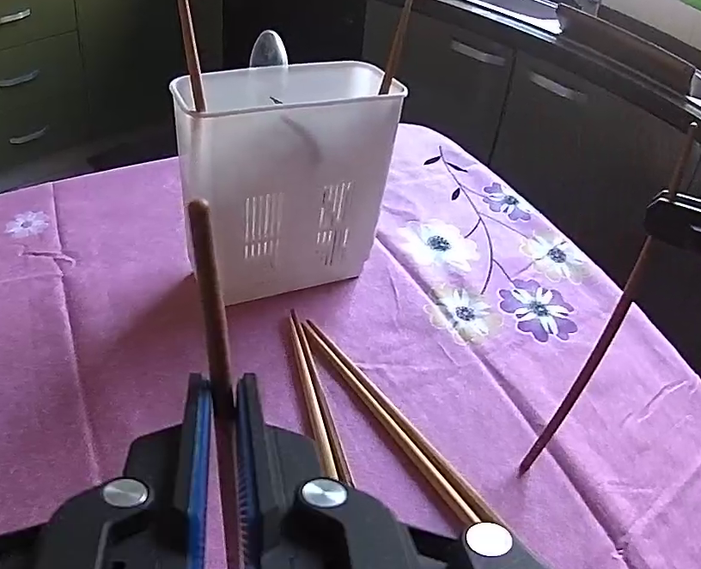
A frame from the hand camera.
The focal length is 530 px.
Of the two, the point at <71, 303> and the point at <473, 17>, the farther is the point at <473, 17>.
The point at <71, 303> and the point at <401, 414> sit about 25.2 cm from each other.
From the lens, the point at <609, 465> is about 32.6 cm away.
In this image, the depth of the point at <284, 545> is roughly 7.5 cm.
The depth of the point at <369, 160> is 34.4 cm.
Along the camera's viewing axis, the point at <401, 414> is 33.6 cm out.
